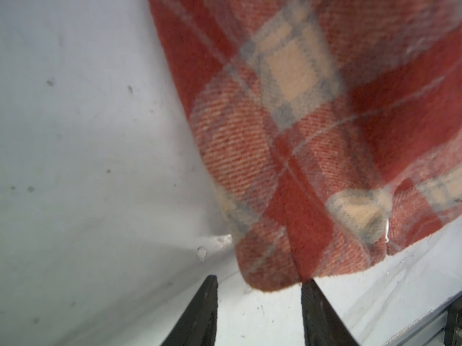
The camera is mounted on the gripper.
(1) The plaid cloth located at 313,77: lateral and vertical shift needed to align the TCP (centimetres)?
Solution: That's 2.4 cm right and 8.5 cm up.
(2) What's the remaining forward stroke to the plaid cloth (centimetres)?
Solution: 2.3 cm in the pointing direction.
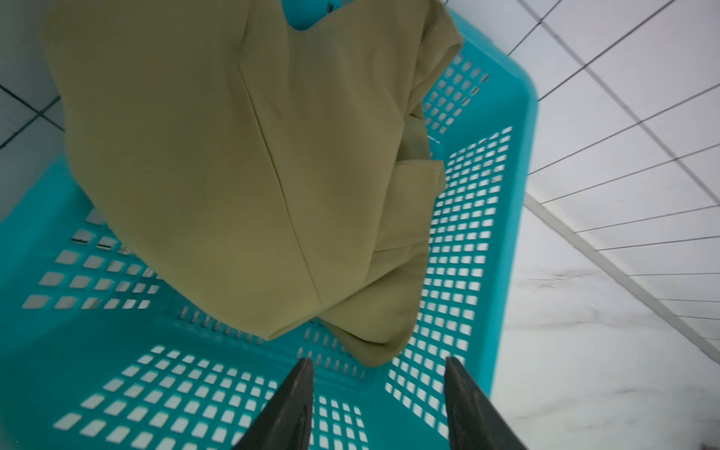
(3) The cloth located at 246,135: lateral and vertical shift needed to align the TCP (centimetres)?
Solution: That's 7.8 cm left and 6.4 cm up.
(4) What's the remaining forward stroke to the cloth (centimetres)?
Solution: 10.4 cm in the pointing direction.
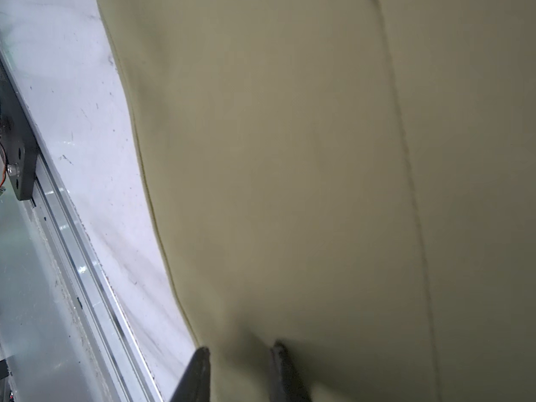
(5) The cloth located at 394,108: lateral and vertical shift needed to align the TCP (centimetres)?
Solution: That's 3.2 cm right and 7.6 cm up.
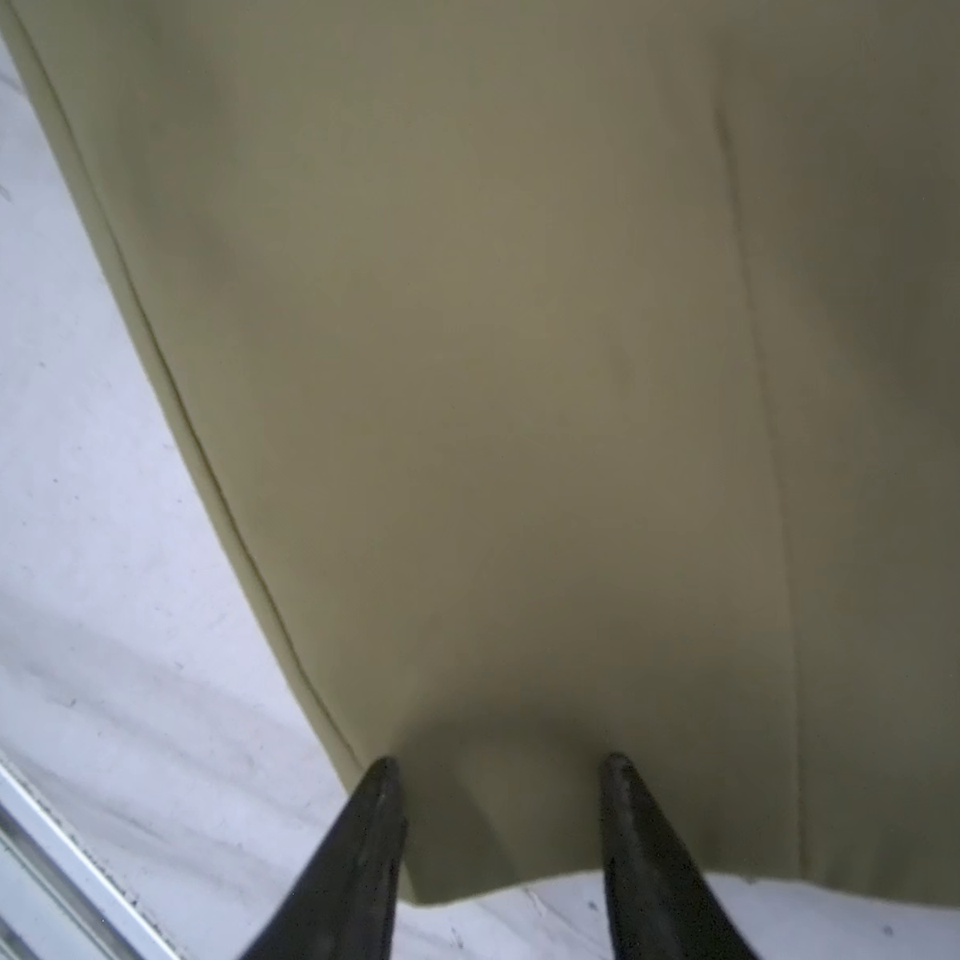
(6) The cloth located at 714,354: lateral and vertical shift needed to align the TCP (centimetres)?
Solution: That's 3.3 cm right and 6.6 cm up.
